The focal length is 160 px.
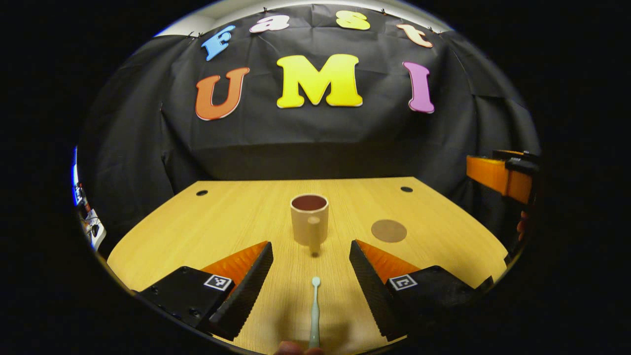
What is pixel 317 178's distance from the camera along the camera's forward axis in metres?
0.626

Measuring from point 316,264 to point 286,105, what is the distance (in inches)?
22.51

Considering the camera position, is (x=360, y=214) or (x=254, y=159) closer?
(x=360, y=214)

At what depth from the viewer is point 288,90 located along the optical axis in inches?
19.86

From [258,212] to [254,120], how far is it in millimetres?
394

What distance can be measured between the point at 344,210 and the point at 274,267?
0.248 meters

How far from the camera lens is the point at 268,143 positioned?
55.9cm

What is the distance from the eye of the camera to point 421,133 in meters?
0.534

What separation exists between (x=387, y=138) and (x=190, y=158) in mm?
887

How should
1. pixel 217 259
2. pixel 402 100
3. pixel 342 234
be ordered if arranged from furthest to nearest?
pixel 402 100 → pixel 342 234 → pixel 217 259

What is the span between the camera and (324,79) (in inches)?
19.12

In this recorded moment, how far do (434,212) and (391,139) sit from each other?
357mm

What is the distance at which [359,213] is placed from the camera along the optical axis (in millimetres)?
393

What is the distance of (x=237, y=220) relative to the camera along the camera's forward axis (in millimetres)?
365

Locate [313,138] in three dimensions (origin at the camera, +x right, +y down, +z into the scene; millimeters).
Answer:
(-2, -177, 556)

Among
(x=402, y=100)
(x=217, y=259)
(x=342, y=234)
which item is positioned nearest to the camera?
(x=217, y=259)

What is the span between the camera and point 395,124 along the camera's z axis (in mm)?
534

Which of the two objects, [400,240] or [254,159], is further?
[254,159]

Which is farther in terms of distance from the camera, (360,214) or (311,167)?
(311,167)

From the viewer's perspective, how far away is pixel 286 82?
492 mm

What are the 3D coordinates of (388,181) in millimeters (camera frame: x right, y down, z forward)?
(305, 1, 591)

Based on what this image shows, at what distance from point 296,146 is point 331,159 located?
141 millimetres

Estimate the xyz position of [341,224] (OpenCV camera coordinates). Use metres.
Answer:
(0.066, 0.116, 0.352)
